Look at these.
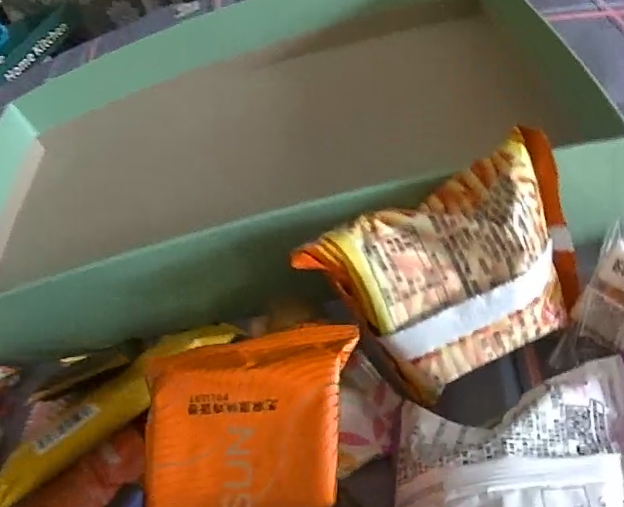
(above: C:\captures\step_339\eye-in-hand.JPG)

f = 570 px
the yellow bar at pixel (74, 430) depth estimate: 20 centimetres
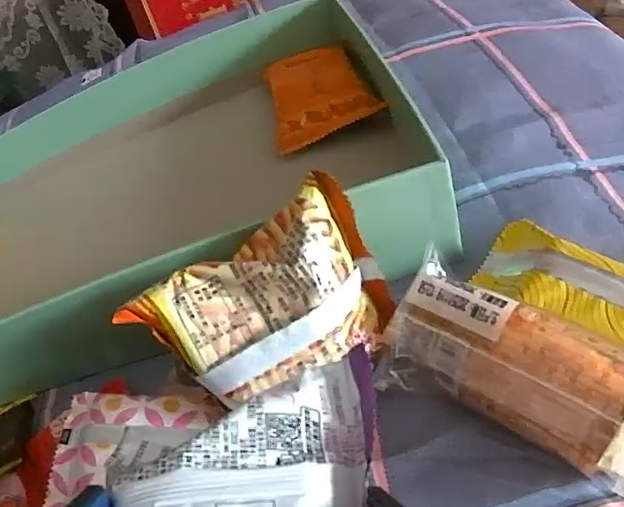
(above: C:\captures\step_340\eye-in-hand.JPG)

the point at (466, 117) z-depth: 34 centimetres
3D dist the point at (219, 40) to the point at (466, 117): 19 centimetres
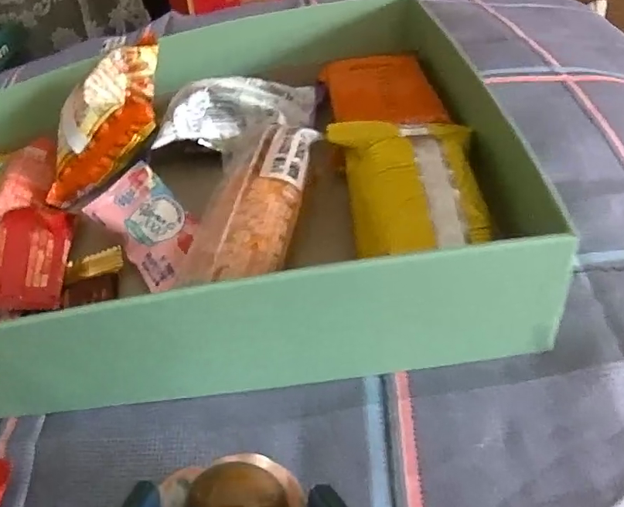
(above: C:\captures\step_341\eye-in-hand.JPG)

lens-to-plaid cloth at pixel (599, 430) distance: 18 centimetres
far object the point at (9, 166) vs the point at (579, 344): the point at (9, 166)
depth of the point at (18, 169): 33 centimetres
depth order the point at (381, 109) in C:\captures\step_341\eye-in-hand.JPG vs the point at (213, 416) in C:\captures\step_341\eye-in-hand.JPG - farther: the point at (381, 109) in C:\captures\step_341\eye-in-hand.JPG
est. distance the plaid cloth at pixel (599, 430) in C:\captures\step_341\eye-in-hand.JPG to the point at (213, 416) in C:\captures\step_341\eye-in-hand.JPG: 14 centimetres
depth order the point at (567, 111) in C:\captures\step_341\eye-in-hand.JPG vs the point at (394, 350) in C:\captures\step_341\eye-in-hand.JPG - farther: the point at (567, 111) in C:\captures\step_341\eye-in-hand.JPG
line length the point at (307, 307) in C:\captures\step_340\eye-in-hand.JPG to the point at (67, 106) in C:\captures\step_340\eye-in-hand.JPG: 32 centimetres
